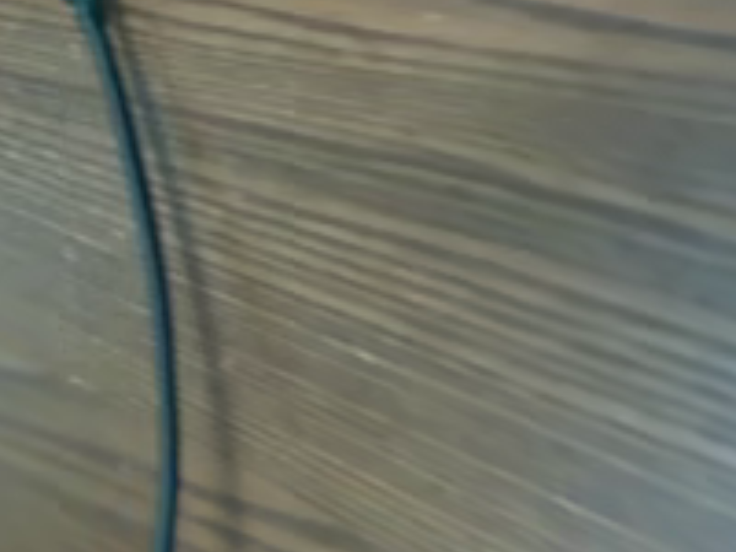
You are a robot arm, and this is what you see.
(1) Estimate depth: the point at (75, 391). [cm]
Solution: Approx. 31.9 cm
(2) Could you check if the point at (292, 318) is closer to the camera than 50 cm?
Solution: Yep
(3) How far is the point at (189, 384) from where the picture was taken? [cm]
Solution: Approx. 28.4 cm
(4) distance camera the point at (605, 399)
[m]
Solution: Approx. 0.208 m
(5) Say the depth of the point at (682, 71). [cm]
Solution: Approx. 17.5 cm
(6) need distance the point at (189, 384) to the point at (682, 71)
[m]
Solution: Approx. 0.147 m
